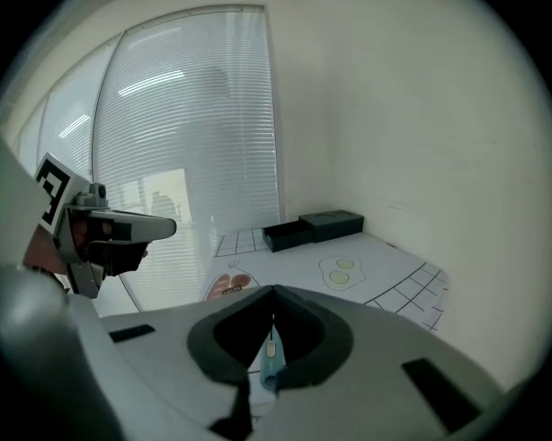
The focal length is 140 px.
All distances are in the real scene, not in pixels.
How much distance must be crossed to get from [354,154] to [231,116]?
1.891 ft

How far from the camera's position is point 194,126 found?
50.1 centimetres

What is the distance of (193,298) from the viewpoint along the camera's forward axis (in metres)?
0.693

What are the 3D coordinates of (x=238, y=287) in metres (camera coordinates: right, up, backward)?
(-0.085, -0.154, -0.286)

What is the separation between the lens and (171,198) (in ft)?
1.824

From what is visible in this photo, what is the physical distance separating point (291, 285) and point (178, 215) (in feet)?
2.022

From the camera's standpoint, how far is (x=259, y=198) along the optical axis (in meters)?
0.648

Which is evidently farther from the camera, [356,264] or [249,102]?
[249,102]

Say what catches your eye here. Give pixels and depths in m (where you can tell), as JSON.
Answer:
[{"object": "utility knife", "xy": [271, 357]}, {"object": "dark open box", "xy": [316, 228], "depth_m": 0.449}]

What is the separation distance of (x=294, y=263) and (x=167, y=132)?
0.790 meters

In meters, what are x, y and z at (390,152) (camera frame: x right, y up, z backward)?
(0.373, 0.223, -0.337)

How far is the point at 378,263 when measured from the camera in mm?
308

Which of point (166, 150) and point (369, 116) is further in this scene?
point (166, 150)

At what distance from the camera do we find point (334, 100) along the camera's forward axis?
0.494 meters

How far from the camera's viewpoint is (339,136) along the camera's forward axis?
54.1cm

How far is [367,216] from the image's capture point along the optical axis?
48.3 centimetres

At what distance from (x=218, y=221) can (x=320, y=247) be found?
1.574 ft

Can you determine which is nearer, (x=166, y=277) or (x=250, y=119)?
(x=250, y=119)
